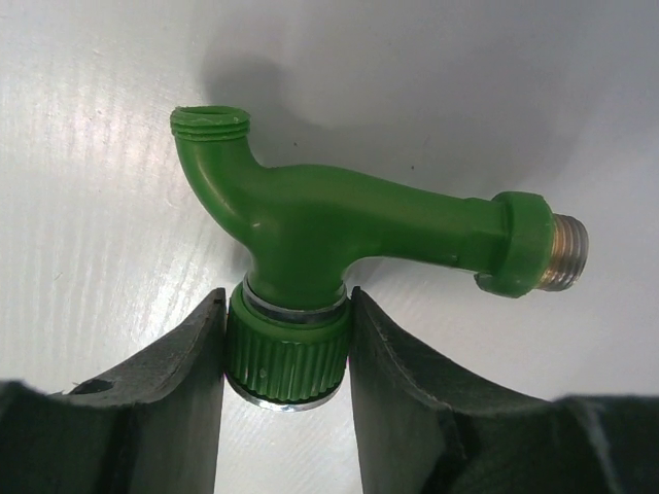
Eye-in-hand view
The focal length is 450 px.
Query: Of the spot at (41, 177) and the spot at (497, 421), which is a longer way from the camera?
Result: spot at (41, 177)
Query: Is the spot at (479, 328) at less than 0.11 meters from the camera?
Result: No
Query: Give me the range from the camera to the spot at (617, 78). Measure in metres.
Result: 0.118
Query: Depth estimate for the spot at (172, 145), please. Measure in metres.
Result: 0.129
Query: From where this photo was taken, how far away is the spot at (240, 257) (metres)?
Result: 0.152
